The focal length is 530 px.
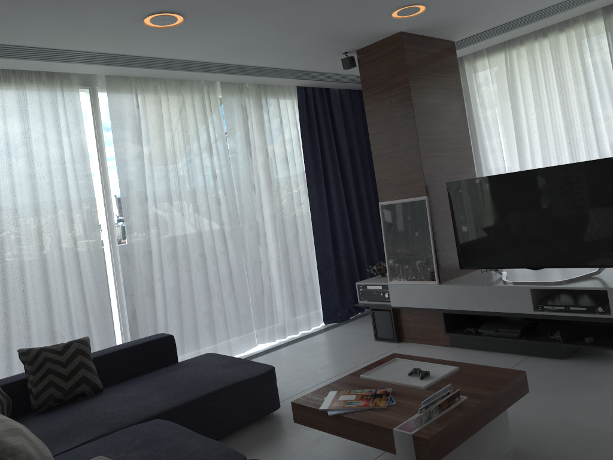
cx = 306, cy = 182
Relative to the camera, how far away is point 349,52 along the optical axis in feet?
15.3

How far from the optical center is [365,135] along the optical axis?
21.1 ft

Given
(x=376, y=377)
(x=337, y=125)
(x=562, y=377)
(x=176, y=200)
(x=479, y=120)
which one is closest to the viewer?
(x=376, y=377)

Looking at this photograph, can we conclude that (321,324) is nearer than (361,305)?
No

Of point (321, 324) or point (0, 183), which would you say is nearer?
point (0, 183)

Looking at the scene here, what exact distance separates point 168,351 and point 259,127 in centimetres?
240

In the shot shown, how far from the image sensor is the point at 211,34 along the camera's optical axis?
3.70m

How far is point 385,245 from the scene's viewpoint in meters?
4.53

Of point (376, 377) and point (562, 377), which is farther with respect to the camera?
point (562, 377)

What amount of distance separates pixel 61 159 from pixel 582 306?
380 centimetres

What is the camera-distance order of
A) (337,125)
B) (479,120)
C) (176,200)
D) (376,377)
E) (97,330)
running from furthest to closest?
1. (337,125)
2. (479,120)
3. (176,200)
4. (97,330)
5. (376,377)

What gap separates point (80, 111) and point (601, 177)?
383cm

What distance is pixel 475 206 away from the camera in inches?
161

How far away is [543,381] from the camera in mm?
3223

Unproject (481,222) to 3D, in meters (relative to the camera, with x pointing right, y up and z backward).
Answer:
(1.34, -0.30, -4.05)

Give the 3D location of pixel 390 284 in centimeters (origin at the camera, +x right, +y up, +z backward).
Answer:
(72, -86, -451)

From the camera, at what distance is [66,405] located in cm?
307

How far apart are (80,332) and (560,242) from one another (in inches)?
140

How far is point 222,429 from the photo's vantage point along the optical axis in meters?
3.02

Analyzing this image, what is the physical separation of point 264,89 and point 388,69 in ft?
4.99

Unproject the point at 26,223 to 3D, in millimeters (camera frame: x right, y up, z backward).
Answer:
(-2058, -300, -3880)

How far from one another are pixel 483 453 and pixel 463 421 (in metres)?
0.33

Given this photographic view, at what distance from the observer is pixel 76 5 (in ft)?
9.63
